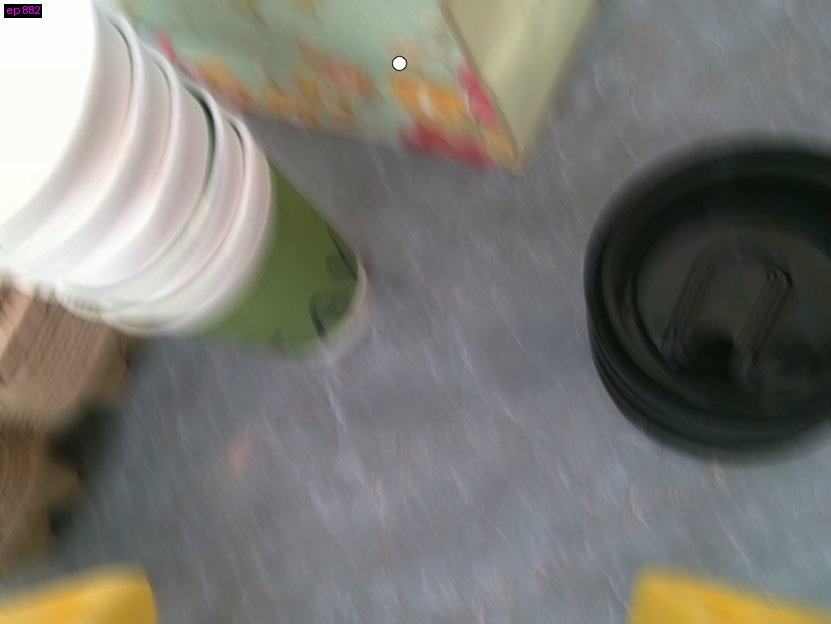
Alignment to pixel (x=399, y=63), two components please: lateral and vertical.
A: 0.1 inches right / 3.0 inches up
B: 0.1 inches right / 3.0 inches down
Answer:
A
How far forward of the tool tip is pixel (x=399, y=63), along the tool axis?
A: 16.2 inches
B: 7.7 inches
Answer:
B
